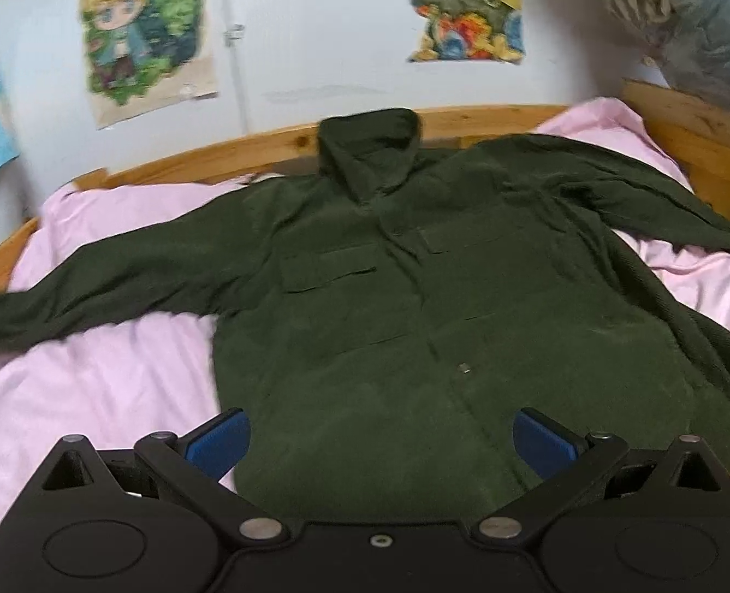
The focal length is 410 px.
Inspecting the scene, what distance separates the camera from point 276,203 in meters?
0.579

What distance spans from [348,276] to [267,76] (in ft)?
1.340

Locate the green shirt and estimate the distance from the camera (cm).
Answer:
(432, 308), 46.9 cm

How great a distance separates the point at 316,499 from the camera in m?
0.271

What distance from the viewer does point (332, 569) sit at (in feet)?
0.160

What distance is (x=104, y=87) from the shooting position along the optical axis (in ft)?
1.887

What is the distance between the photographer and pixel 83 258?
0.394 m

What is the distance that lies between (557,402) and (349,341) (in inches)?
9.06

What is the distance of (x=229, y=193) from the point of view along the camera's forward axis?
58.3 cm

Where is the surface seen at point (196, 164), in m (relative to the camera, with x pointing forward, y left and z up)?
(0.635, 0.291, 0.228)

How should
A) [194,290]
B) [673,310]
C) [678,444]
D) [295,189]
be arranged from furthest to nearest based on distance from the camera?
[295,189]
[194,290]
[673,310]
[678,444]

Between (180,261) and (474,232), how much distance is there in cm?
38.7

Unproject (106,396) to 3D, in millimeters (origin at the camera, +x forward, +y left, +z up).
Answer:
(335, 256, -95)

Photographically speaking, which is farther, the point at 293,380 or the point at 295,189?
the point at 295,189

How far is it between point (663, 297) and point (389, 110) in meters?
0.497

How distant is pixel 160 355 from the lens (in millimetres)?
399

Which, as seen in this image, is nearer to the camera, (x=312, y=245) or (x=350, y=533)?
(x=350, y=533)

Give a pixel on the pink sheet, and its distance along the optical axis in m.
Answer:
[104,373], 0.351 m

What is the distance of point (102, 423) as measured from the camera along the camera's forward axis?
12.31 inches
